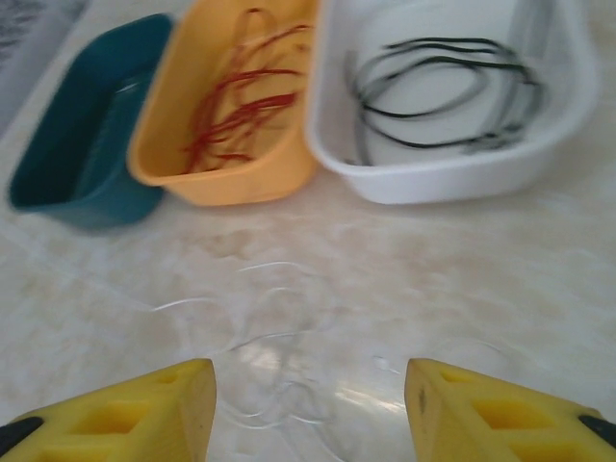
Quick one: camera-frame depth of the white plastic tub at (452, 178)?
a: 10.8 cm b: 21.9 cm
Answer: b: 21.9 cm
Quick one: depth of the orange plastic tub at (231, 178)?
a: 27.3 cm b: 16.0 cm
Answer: a: 27.3 cm
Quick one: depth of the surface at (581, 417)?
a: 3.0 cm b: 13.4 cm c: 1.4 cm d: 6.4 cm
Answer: d: 6.4 cm
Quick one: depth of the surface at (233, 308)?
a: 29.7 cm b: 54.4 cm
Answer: a: 29.7 cm
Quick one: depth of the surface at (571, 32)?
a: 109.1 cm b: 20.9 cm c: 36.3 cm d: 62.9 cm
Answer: b: 20.9 cm
